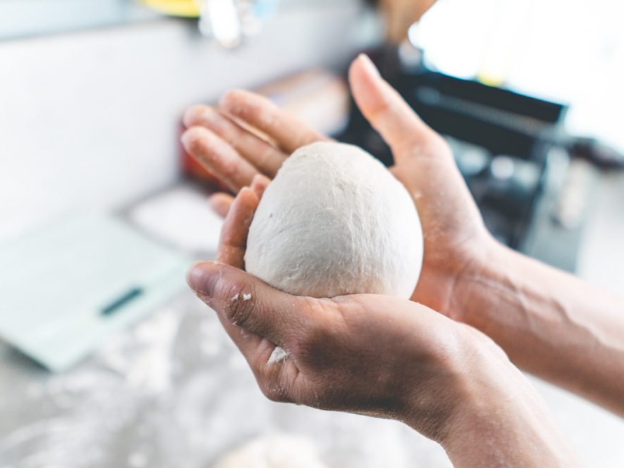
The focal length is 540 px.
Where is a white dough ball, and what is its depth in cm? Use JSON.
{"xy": [335, 227], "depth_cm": 28.9}
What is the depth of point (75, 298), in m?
0.429
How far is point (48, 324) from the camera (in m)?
0.403
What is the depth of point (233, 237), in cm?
32.1
